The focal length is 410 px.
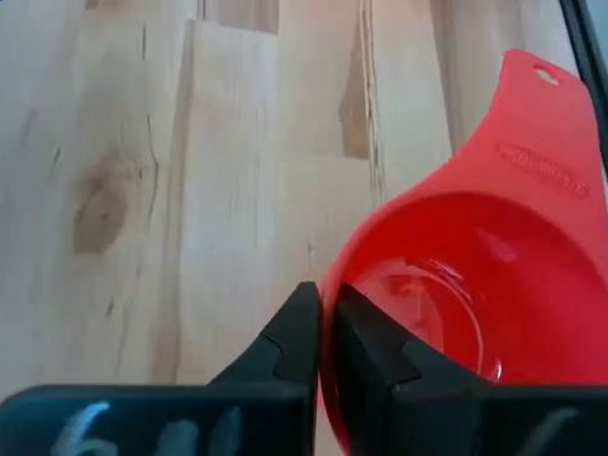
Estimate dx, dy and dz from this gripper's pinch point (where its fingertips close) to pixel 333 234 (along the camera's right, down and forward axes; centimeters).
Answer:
(0.6, -1.7, 6.5)

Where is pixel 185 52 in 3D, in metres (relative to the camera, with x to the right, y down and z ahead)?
(-0.054, -0.080, 0.186)

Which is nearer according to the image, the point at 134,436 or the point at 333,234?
the point at 134,436

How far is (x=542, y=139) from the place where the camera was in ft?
0.378

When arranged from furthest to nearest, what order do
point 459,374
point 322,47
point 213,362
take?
point 322,47, point 213,362, point 459,374

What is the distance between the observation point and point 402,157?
198 millimetres

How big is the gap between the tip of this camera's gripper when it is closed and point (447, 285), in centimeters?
4.3

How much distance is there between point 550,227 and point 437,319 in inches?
1.61

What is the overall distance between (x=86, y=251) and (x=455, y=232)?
12.6 cm

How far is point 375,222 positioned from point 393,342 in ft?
0.116

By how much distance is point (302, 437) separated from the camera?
0.121 ft

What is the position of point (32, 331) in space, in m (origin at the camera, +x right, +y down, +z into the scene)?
(-0.092, 0.035, 0.134)

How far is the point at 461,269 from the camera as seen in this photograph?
0.127 meters

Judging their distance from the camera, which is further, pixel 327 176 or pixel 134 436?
pixel 327 176

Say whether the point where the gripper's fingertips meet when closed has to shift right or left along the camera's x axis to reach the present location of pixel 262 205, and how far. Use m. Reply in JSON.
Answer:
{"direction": "left", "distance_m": 0.023}

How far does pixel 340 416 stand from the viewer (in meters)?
0.088

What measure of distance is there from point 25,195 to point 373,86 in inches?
6.35

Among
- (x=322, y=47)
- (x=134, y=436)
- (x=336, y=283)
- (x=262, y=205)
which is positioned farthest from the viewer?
(x=322, y=47)

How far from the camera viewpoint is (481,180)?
10.8cm

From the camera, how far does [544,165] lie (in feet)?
0.369

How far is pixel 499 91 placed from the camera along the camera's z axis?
0.119 m

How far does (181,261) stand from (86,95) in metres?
0.081

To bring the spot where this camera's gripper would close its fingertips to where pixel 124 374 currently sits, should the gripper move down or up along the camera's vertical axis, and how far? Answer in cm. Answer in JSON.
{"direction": "down", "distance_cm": 3.0}

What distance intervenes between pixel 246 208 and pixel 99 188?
0.057m

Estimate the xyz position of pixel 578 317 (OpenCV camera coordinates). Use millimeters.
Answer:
(73, 24, 110)

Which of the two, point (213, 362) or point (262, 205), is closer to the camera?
point (213, 362)

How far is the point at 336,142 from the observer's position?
19.1 centimetres
